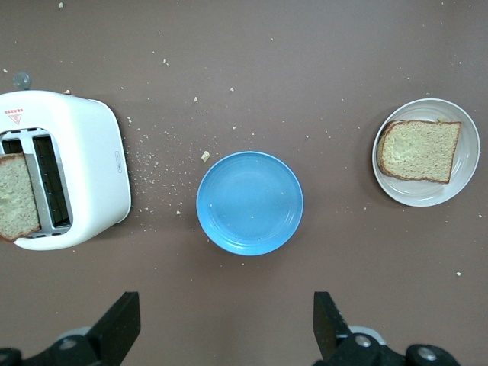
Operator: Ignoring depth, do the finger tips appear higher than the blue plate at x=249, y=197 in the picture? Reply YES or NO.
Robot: NO.
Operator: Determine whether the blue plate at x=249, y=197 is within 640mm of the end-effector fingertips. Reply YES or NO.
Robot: YES
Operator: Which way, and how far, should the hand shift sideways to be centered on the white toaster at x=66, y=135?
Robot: Best guess: 0.232m left.
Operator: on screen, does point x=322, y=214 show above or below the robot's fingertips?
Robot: Point x=322, y=214 appears above the robot's fingertips in the picture.
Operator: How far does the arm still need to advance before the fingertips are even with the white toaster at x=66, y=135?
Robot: Around 0.240m to go.
